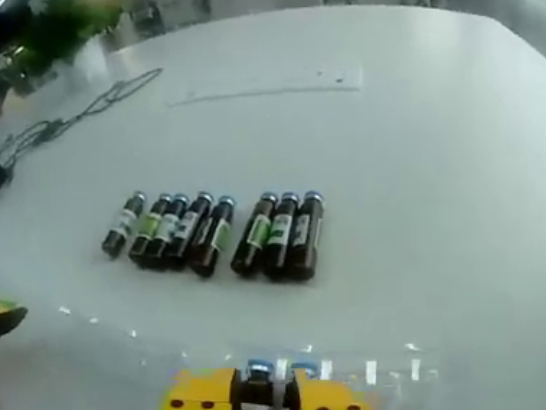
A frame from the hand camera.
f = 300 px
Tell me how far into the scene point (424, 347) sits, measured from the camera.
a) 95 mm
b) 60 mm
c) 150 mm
c
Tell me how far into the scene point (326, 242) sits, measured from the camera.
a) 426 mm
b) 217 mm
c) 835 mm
b
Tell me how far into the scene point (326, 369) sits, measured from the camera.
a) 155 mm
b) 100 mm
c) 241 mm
a
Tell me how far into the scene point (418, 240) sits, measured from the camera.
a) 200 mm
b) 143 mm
a
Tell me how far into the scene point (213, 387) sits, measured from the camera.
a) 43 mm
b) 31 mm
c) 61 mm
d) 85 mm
d
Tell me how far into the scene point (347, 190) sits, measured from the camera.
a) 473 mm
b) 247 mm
b
